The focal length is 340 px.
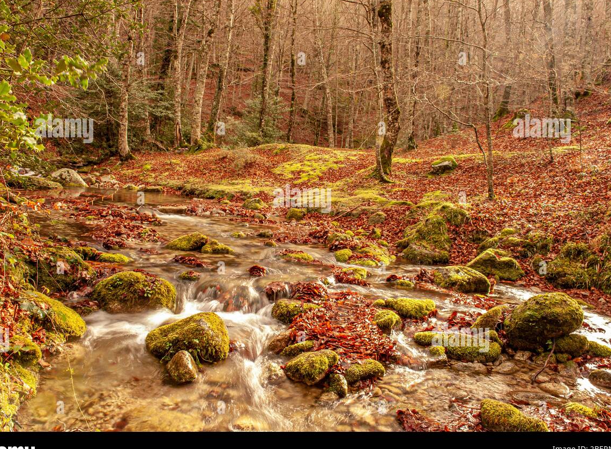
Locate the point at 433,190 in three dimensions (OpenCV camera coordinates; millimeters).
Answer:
(4960, -1315, 13446)

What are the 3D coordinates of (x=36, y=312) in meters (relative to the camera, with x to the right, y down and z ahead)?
(-3.30, 1.08, 4.19)

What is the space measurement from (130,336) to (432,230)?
8232 mm

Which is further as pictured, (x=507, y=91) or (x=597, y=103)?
(x=507, y=91)

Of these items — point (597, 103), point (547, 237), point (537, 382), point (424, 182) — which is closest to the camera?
point (537, 382)

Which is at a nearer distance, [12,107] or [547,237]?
[12,107]

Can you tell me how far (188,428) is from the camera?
356cm

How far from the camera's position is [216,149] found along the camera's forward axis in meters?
23.7

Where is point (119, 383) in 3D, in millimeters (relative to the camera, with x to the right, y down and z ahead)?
(-2217, 1885, 4079)

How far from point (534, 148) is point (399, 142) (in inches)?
442

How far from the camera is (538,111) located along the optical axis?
22.0m

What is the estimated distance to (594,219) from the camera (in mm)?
8492

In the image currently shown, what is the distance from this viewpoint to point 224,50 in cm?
2441

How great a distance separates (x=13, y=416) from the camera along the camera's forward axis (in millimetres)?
3193

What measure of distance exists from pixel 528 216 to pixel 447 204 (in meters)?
2.16

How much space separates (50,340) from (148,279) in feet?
6.33

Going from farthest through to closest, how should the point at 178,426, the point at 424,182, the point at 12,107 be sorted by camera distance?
1. the point at 424,182
2. the point at 178,426
3. the point at 12,107

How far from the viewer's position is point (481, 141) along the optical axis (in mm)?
22339

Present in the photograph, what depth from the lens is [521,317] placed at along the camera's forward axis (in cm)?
532

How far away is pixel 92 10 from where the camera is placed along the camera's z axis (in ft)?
17.3

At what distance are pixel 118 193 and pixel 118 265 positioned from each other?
1006 centimetres

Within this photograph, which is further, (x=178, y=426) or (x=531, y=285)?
(x=531, y=285)

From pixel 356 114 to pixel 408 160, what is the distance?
20.5m
